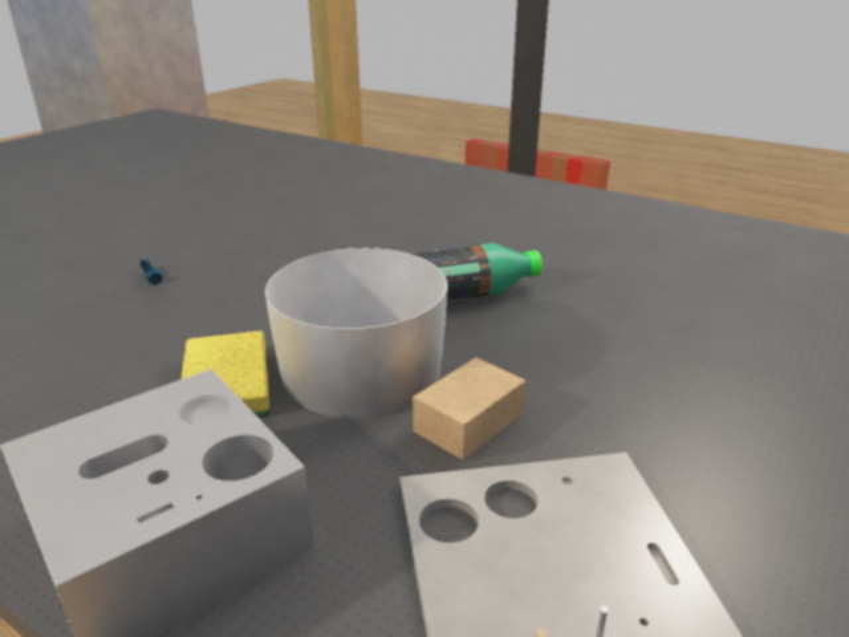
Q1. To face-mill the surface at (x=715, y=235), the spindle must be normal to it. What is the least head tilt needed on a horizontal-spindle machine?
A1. 90 deg.

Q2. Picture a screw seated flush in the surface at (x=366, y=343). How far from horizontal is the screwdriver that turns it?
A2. 2 deg.

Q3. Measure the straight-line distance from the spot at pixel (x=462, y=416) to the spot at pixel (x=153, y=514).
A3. 0.24 meters.

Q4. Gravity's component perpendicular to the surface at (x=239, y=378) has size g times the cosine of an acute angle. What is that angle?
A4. 0 deg.

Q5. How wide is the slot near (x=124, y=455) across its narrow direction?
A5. 0.02 meters.

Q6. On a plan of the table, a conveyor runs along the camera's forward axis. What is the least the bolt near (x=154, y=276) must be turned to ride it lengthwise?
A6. 33 deg.

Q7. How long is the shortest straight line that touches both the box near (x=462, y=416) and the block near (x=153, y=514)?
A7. 0.13 meters.

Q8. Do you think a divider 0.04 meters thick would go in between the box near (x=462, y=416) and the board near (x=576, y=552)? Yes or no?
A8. No.

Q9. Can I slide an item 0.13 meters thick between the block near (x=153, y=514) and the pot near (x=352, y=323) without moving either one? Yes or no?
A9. No.

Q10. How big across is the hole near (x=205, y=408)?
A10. 0.04 meters.

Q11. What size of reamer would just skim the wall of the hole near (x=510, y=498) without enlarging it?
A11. 0.04 meters.

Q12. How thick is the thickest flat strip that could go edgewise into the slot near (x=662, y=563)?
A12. 0.01 meters.

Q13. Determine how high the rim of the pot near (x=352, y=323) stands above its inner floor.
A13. 0.09 meters.

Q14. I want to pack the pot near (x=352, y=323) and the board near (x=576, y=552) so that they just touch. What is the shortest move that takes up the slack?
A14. 0.09 meters.

